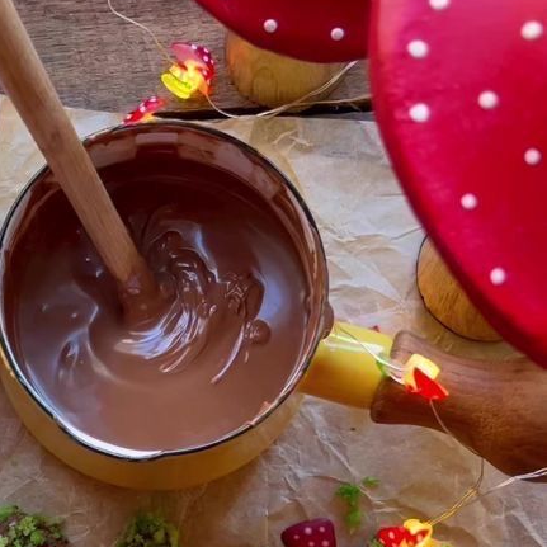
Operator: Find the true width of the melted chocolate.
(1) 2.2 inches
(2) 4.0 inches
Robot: (2) 4.0 inches
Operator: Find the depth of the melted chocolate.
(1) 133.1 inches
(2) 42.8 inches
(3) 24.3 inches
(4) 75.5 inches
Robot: (3) 24.3 inches
